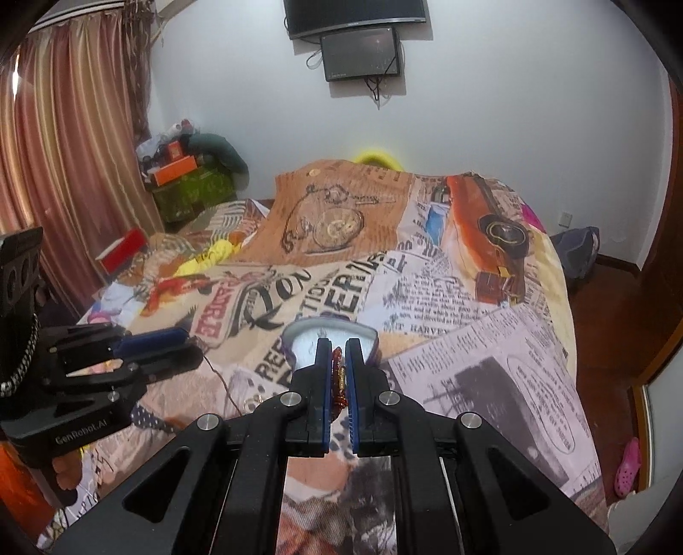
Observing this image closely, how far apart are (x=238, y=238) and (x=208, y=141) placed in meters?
0.911

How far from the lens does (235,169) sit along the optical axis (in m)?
1.587

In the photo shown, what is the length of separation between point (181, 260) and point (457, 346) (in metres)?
0.916

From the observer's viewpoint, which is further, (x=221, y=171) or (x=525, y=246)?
(x=221, y=171)

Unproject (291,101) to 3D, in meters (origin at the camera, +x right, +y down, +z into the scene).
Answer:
(-0.238, -1.051, 1.260)

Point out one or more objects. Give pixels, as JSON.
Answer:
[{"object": "red braided bracelet", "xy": [337, 380]}]

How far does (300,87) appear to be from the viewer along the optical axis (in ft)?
3.905

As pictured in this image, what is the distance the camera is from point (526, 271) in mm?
477

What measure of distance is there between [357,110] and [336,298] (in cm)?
127.4

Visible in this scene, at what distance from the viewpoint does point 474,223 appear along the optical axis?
59.1 cm

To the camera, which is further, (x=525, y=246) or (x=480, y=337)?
(x=525, y=246)

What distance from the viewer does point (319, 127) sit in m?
1.327

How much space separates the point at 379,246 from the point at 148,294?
720mm

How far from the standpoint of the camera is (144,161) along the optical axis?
1.326 m

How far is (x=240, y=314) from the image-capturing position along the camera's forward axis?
372mm

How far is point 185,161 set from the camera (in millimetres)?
1272

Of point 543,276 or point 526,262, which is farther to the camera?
point 526,262

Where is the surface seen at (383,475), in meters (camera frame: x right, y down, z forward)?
(0.039, 0.149, 0.161)
